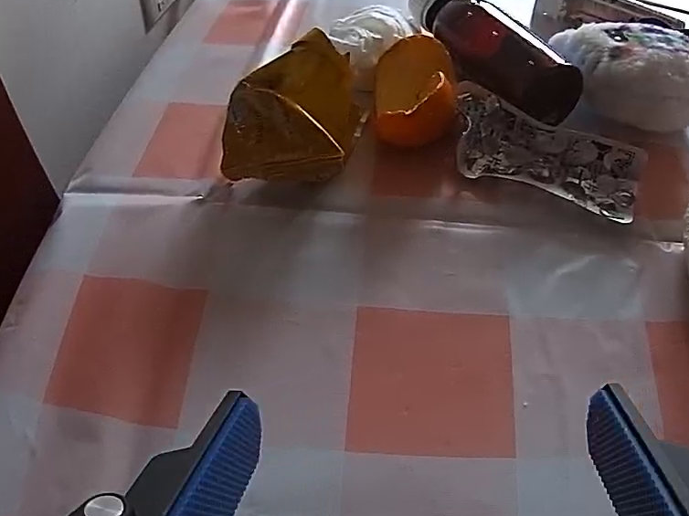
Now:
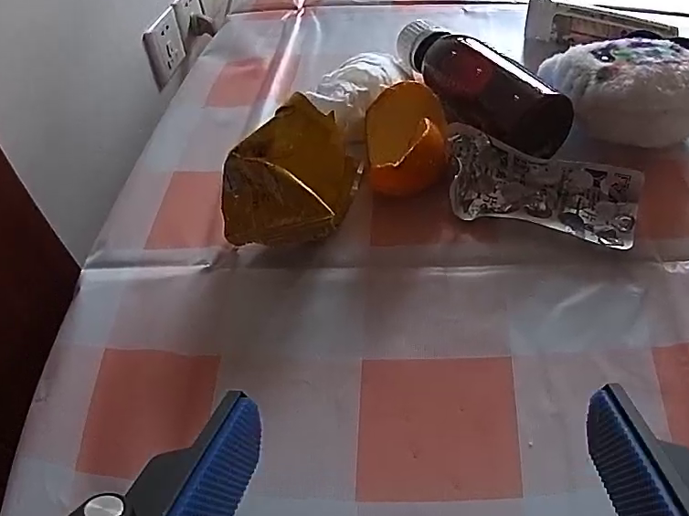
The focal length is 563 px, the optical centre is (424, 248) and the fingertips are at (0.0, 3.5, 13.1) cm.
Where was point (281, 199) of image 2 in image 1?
[289, 133]
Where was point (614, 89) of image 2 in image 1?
[626, 69]
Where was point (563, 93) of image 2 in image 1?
[576, 65]
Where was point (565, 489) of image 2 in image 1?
[557, 452]
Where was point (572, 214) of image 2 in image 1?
[574, 183]
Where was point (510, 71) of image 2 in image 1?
[524, 38]
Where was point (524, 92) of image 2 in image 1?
[538, 59]
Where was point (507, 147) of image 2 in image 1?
[516, 111]
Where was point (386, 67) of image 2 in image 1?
[399, 20]
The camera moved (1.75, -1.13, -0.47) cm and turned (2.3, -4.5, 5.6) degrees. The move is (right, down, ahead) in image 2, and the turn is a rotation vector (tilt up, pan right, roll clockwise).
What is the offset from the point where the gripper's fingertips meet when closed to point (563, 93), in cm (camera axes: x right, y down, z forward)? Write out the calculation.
Same point in image 1: (576, 65)
Lens distortion: noticeable, but triangulation still works here
With the camera's turn undone = (576, 65) rotated by (-2.3, 4.5, -5.6) degrees = (604, 70)
Shift in x = 604 - 563 = 41 px
Pixels from centre = 604 - 424 = 180 px
Depth = (focal length * move right - pixels from centre * move ahead) / shift = (563 * 1.75 - 180 * (-0.47)) / 41 = (985.25 - (-84.6)) / 41 = 1069.85 / 41 = 26.1 cm
Right of the camera ≈ 6.8 cm
Down from the camera ≈ -7.6 cm
From the fingertips = (right, down, depth) - fingertips = (6.8, -7.6, 26.1) - (0.0, 3.5, 13.1) = (6.8, -11.1, 13.0) cm
Between the fingers? no
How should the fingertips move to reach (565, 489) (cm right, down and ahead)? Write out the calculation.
Same point in image 1: (557, 452)
Lens distortion: noticeable, but triangulation still works here
With the camera's turn undone = (557, 452) rotated by (-2.3, 4.5, -5.6) degrees = (628, 466)
Shift in x = 628 - 565 = 63 px
Pixels from centre = 628 - 424 = 204 px
Depth = (focal length * move right - pixels from centre * move ahead) / shift = (563 * 1.75 - 204 * (-0.47)) / 63 = (985.25 - (-95.88)) / 63 = 1081.13 / 63 = 17.2 cm
Right of the camera ≈ 4.7 cm
Down from the camera ≈ 8.0 cm
From the fingertips = (right, down, depth) - fingertips = (4.7, 8.0, 17.2) - (0.0, 3.5, 13.1) = (4.7, 4.5, 4.1) cm
Between the fingers? no
